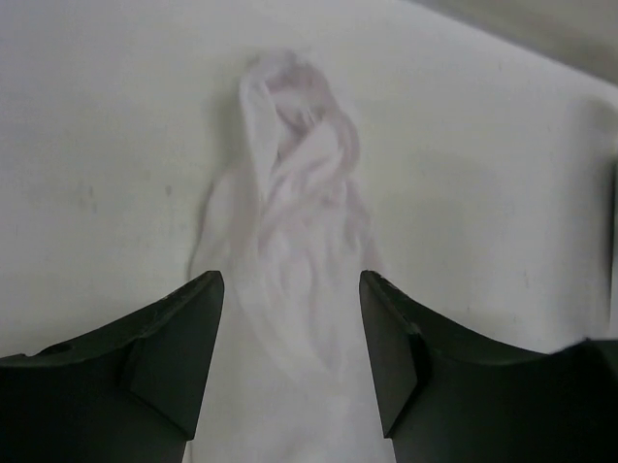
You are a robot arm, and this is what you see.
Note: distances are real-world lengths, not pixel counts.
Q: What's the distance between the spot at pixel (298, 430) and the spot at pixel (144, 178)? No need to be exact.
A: Just about 17 centimeters.
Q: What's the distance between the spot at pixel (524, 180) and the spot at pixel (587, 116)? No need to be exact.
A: Just about 16 centimeters.
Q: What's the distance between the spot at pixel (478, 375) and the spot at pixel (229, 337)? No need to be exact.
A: Just about 18 centimeters.
